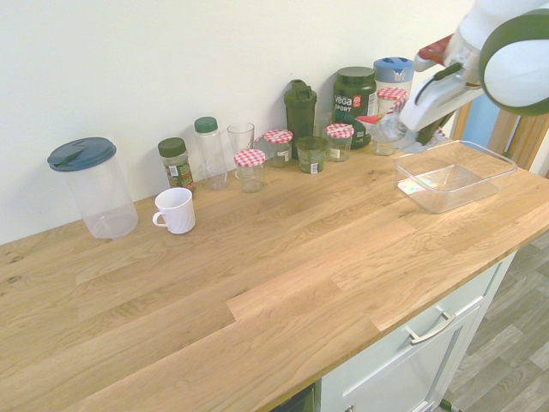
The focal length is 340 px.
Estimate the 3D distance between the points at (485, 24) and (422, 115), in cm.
12.8
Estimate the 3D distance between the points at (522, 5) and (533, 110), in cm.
13.0
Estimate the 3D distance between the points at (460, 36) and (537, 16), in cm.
15.6
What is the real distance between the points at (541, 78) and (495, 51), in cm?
5.1
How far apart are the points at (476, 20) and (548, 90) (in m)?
0.165
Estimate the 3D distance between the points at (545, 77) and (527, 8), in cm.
12.4
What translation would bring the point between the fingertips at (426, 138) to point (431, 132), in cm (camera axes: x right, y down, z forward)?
-0.7, -0.4, -3.3
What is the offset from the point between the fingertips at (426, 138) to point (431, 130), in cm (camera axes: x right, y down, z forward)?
-0.9, -0.8, -3.8
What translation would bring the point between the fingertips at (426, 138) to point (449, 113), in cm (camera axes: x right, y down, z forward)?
0.6, -2.7, -7.4
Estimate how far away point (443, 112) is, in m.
0.519
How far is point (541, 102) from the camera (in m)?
0.330
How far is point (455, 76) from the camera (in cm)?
47.6
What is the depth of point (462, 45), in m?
0.450
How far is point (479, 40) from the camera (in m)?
0.429
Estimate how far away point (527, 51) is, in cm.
31.4
